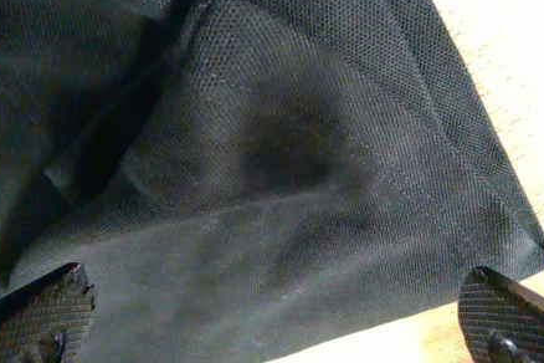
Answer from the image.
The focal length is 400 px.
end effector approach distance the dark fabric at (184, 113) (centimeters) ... 2.0
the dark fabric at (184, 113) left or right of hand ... left
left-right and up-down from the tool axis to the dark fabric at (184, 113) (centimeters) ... left 2.2 / up 3.6
